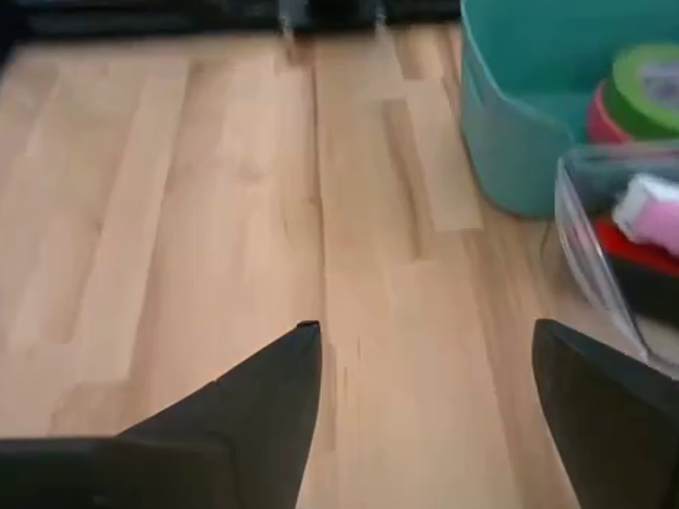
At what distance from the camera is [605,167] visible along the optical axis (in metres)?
0.319

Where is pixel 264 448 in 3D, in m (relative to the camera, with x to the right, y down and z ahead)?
(-0.011, 0.028, 0.069)

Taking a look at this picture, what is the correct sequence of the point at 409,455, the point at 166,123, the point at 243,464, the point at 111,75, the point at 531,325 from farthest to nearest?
1. the point at 111,75
2. the point at 166,123
3. the point at 531,325
4. the point at 409,455
5. the point at 243,464

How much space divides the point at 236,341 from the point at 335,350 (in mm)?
72

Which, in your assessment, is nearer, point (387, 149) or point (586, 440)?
point (586, 440)

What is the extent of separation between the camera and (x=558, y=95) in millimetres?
467

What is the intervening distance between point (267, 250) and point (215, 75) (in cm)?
24.7

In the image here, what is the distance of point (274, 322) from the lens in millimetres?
356

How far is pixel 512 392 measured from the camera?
0.313 meters

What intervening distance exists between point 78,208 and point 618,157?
439 mm

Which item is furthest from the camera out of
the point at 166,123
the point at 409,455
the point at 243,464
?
the point at 166,123

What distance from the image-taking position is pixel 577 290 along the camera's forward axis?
1.156 ft

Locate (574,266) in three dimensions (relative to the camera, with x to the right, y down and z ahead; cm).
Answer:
(13.9, 0.7, 26.7)

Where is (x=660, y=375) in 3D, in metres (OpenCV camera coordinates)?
(0.053, 0.020, 0.073)

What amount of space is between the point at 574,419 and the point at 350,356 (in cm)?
25.9

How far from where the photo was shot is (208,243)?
40.2cm

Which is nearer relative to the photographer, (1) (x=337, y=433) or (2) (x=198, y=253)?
(1) (x=337, y=433)

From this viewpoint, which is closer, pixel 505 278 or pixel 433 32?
pixel 505 278

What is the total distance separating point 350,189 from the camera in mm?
426

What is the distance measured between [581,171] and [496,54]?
0.171m

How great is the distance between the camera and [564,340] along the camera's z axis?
0.288ft

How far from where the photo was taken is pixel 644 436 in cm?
6.3

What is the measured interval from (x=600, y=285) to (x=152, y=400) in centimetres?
29.0
